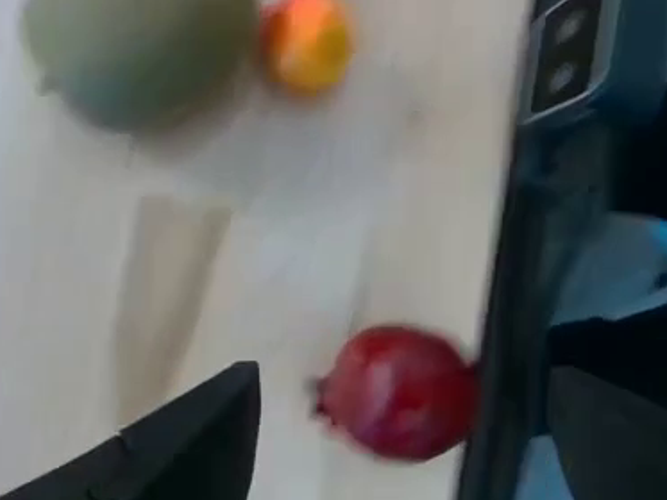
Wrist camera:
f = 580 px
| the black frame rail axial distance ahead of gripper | 5in |
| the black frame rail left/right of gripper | Right |
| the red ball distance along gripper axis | 2in |
